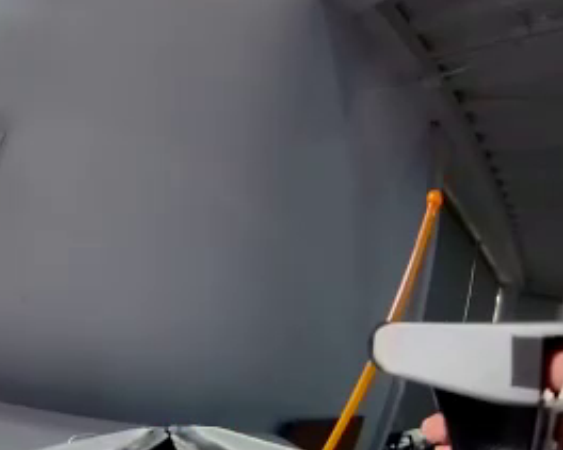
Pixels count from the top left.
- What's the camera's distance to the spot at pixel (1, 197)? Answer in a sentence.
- Looking through the camera, the spot at pixel (1, 197) is about 48.9 centimeters away.
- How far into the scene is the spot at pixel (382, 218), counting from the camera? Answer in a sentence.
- From the lens, the spot at pixel (382, 218) is about 151.9 centimeters away.
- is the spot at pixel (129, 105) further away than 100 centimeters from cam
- No
